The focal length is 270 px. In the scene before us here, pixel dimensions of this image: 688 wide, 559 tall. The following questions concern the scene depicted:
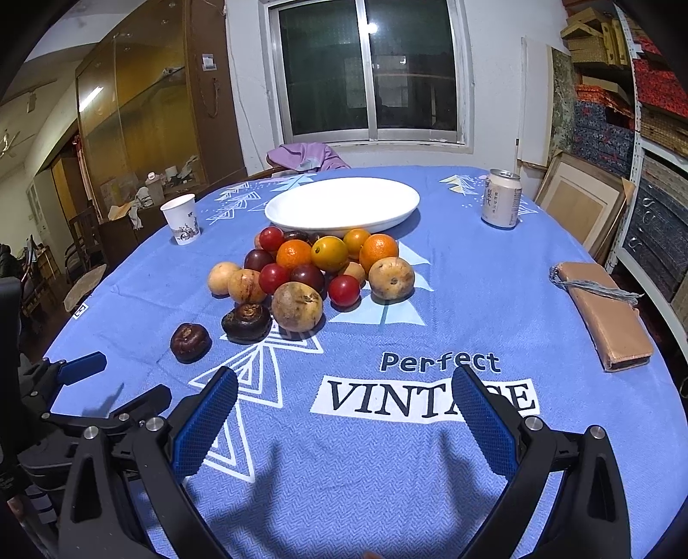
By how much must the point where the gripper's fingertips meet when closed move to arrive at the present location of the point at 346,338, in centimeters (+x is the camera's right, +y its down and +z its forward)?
(0.0, 0.3, 10.1)

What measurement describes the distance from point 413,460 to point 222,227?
1.650ft

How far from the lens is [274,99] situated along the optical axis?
124.7 centimetres

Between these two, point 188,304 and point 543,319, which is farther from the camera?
point 188,304

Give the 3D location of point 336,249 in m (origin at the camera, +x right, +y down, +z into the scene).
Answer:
(-0.009, -0.043, 0.261)

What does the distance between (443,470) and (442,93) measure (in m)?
1.726

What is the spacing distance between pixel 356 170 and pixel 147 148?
1559 millimetres

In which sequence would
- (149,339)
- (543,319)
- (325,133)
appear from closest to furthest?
1. (543,319)
2. (149,339)
3. (325,133)

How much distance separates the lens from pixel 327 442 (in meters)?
0.153

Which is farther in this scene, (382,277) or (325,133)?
(325,133)

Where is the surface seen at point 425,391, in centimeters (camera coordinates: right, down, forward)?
(5.8, 7.1, 17.7)

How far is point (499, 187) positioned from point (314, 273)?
1.034 ft

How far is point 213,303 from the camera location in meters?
0.286

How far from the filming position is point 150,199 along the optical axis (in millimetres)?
1118

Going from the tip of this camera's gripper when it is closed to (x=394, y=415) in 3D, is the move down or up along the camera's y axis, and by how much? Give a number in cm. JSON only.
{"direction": "down", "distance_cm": 4.6}

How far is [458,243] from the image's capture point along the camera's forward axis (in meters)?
0.345

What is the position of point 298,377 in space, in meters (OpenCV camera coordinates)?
(-0.037, 0.066, 0.199)

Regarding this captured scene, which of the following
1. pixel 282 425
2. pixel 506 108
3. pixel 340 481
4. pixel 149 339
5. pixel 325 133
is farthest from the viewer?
pixel 325 133

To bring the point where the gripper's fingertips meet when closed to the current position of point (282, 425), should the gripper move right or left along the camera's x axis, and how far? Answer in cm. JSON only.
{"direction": "left", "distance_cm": 4.5}

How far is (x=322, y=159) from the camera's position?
1140 millimetres

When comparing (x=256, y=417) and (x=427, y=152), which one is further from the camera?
(x=427, y=152)

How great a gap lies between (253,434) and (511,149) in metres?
1.722

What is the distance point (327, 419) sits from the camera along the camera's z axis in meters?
0.166

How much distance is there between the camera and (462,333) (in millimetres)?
217

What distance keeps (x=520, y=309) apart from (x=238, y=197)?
2.193ft

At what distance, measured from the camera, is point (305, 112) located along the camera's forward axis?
137.4 cm

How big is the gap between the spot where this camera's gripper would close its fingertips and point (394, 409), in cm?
6.6
